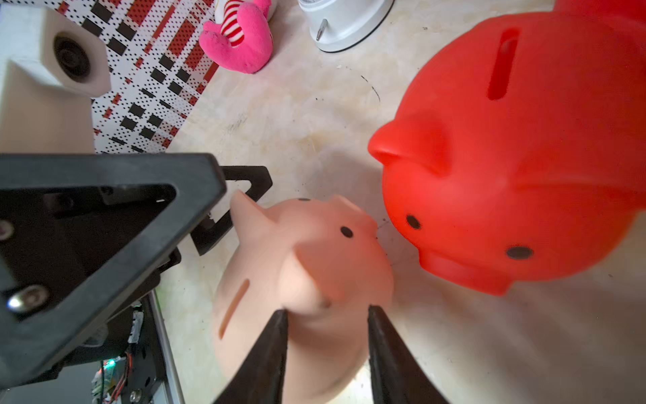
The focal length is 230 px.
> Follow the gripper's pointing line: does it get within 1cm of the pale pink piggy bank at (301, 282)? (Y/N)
N
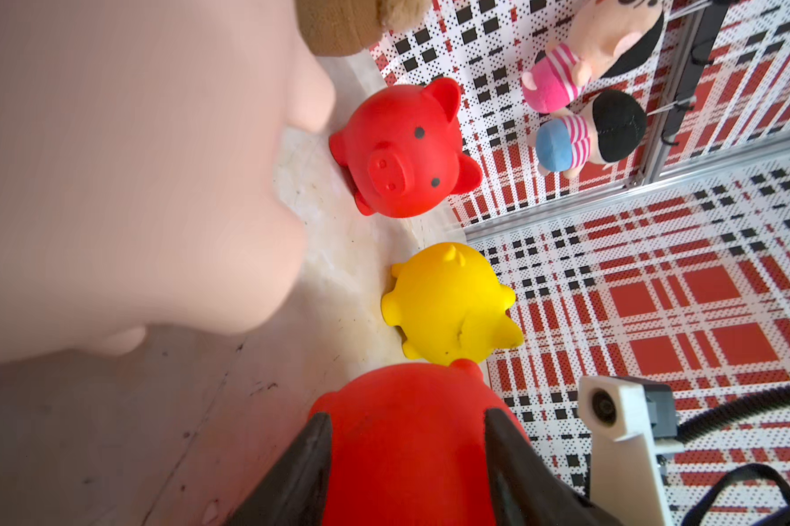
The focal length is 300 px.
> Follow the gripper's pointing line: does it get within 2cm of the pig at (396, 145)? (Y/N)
N
